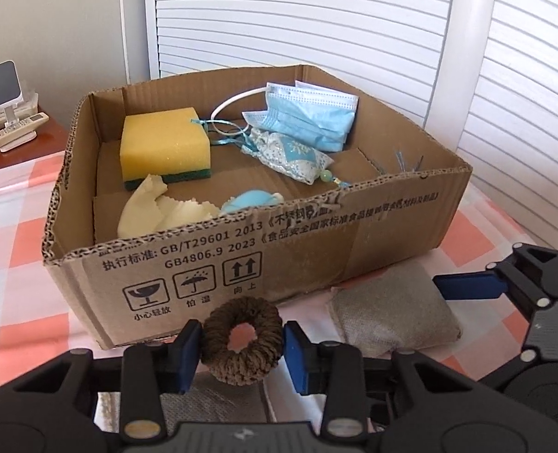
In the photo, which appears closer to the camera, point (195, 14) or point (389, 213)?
point (389, 213)

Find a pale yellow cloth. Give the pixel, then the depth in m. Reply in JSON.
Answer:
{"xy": [151, 209], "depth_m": 0.222}

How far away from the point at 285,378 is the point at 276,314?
1.91 inches

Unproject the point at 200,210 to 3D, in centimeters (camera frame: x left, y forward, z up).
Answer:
(4.5, 19.6, 0.9)

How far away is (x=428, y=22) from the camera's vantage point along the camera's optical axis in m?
0.36

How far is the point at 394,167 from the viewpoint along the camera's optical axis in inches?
10.89

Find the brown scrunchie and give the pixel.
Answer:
(242,348)

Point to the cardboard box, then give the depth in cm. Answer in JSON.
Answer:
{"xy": [201, 260], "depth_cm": 15.0}

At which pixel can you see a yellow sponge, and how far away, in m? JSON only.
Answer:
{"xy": [165, 140], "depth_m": 0.251}

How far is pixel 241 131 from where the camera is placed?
28.5 cm

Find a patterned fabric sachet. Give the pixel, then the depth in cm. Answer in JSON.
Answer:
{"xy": [289, 156], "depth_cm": 26.0}

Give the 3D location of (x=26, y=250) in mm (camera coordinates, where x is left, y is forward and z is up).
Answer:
(197, 216, -17)

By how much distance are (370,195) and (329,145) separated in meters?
0.15

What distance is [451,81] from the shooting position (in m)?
0.35

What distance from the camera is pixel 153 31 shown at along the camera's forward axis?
74.8 cm

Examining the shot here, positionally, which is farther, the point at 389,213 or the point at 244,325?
the point at 389,213

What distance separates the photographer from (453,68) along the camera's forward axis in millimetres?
341

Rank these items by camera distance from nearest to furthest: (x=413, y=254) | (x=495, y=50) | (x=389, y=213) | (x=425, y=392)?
1. (x=425, y=392)
2. (x=389, y=213)
3. (x=413, y=254)
4. (x=495, y=50)

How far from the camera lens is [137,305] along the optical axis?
15.1 centimetres

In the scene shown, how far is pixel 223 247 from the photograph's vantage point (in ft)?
0.49

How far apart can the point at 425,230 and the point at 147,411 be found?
205mm

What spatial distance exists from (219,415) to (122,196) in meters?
0.18
